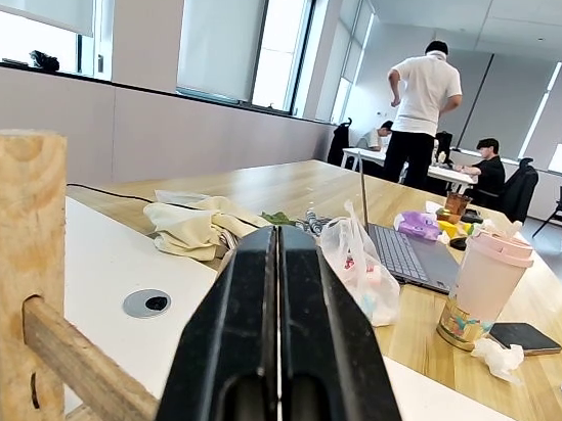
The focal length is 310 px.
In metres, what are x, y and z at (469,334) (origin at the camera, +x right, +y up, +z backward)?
(0.280, -0.186, -0.463)

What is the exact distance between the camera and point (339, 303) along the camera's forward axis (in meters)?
0.065

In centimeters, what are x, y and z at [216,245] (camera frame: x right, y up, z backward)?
(-11.7, -6.4, -55.5)

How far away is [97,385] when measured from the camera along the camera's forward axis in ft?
0.443

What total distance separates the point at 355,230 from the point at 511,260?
22.3 centimetres

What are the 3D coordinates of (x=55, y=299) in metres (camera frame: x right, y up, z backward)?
(-0.136, -0.054, -0.182)

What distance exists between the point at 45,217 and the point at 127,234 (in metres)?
0.452

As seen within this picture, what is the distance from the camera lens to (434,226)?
0.973 metres

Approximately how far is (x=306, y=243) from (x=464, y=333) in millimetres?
500

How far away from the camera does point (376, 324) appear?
48.3 centimetres

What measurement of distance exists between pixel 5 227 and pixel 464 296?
52.8 cm

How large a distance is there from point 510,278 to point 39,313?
1.726 feet

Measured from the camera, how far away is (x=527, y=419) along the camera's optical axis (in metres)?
0.370

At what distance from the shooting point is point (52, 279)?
0.179 m

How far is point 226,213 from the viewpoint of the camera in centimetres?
67.2

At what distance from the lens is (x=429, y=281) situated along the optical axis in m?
0.651

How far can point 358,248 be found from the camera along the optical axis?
538 millimetres

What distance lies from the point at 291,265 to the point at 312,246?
0.036ft
